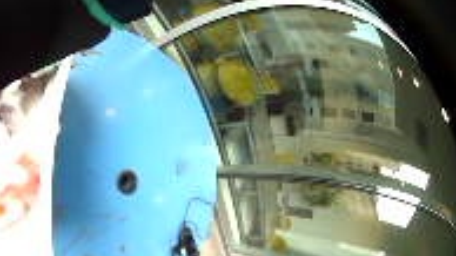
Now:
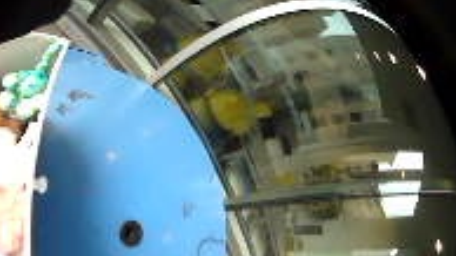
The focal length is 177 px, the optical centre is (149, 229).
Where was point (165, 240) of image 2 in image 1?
[157, 193]
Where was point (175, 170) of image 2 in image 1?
[173, 129]
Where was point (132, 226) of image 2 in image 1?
[128, 176]
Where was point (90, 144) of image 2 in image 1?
[96, 97]
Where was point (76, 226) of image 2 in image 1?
[78, 170]
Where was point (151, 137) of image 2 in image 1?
[154, 96]
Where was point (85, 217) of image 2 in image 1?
[87, 162]
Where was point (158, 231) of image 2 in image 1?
[152, 184]
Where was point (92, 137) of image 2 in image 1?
[99, 91]
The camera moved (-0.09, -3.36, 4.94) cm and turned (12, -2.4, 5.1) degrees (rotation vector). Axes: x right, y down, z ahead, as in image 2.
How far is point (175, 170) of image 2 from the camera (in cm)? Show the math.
Same point in image 1: (173, 129)
Lens distortion: too large to triangulate
Estimated depth ≈ 56.9 cm
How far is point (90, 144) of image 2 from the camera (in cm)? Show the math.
Same point in image 1: (96, 97)
Lens distortion: too large to triangulate
Estimated depth ≈ 37.6 cm
